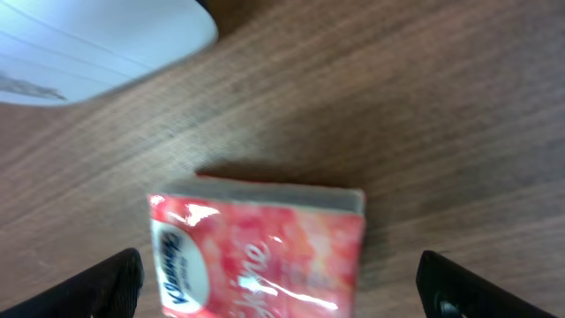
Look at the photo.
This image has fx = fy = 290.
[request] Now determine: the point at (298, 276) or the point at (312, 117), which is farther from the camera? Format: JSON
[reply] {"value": "point at (312, 117)"}
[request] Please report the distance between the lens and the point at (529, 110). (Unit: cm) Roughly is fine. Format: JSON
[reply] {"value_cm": 9}
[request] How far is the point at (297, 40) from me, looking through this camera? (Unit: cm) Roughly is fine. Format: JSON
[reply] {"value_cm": 11}
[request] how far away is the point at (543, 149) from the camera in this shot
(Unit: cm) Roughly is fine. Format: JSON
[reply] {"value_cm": 9}
